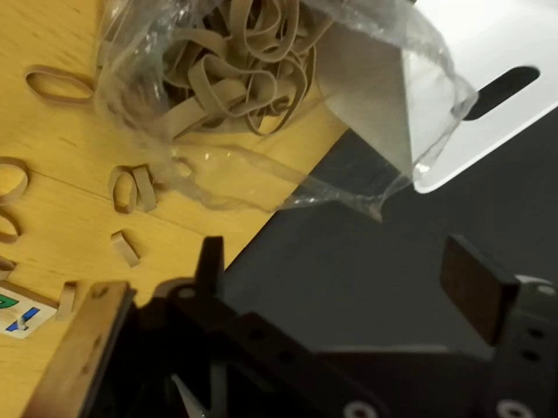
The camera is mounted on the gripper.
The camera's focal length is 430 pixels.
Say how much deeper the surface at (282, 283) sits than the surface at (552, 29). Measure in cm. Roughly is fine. Around 11cm
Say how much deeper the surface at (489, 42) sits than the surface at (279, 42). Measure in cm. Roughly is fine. Around 25cm
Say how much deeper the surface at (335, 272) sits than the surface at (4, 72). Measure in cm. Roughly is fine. Around 24cm
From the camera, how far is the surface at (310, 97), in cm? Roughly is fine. Around 47cm
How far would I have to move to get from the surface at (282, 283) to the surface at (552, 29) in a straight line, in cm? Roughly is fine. Around 43cm
